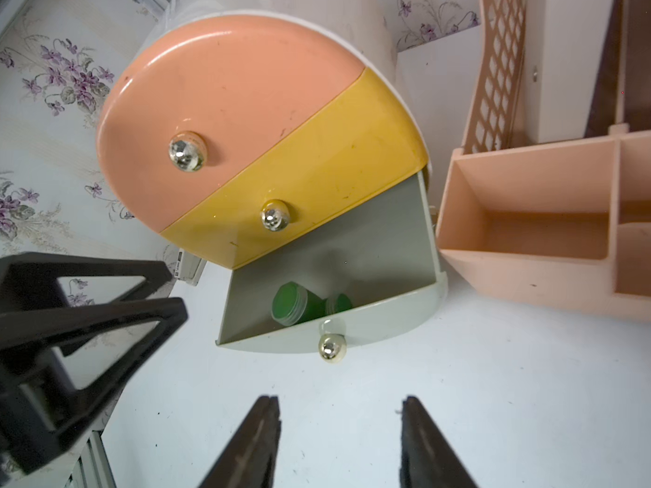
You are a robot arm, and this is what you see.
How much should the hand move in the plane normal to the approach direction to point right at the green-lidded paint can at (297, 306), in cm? 2.7 cm to the left, then 6.7 cm down
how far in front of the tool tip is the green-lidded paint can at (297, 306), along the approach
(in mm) 130 mm
